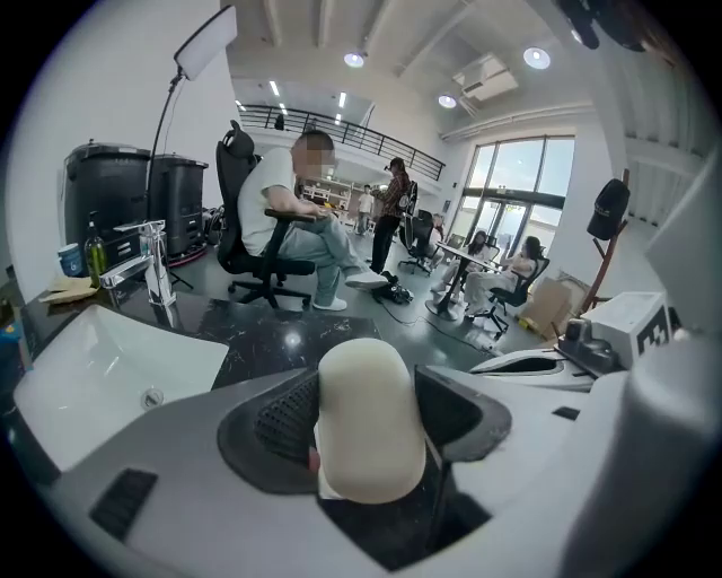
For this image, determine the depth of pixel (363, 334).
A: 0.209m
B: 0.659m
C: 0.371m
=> C
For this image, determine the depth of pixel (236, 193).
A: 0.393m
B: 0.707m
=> B
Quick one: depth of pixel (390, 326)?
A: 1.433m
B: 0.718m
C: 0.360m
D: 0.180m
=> A
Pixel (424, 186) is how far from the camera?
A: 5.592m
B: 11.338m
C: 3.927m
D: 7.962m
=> A
